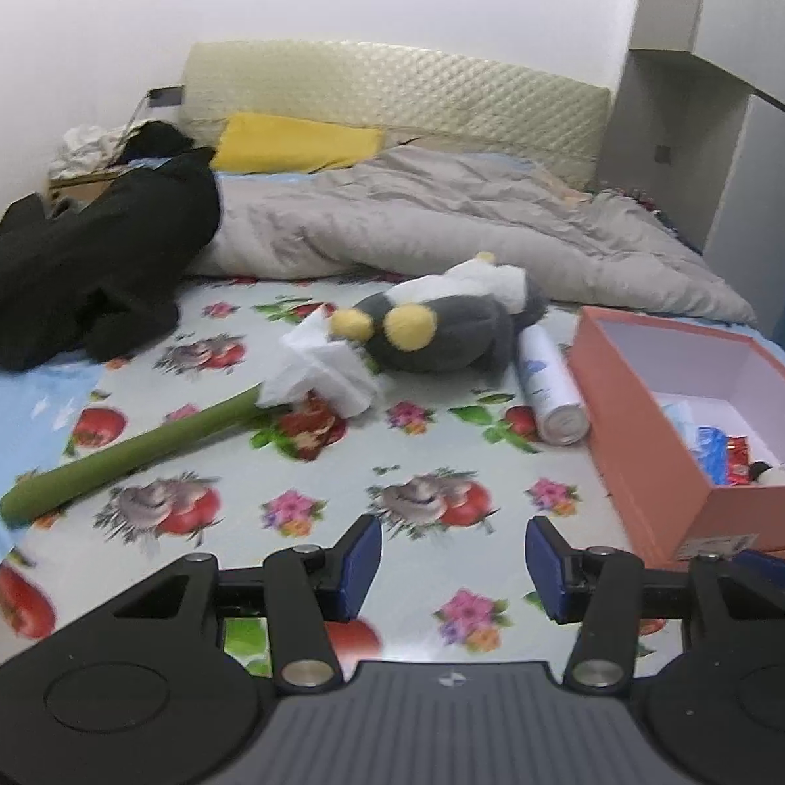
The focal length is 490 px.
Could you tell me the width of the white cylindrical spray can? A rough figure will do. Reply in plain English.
roughly 64 mm
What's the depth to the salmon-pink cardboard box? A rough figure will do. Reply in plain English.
393 mm or so.
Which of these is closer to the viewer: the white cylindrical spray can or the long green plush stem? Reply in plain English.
The long green plush stem is the nearer one.
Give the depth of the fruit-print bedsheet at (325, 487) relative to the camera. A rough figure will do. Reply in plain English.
The fruit-print bedsheet sits about 444 mm away.
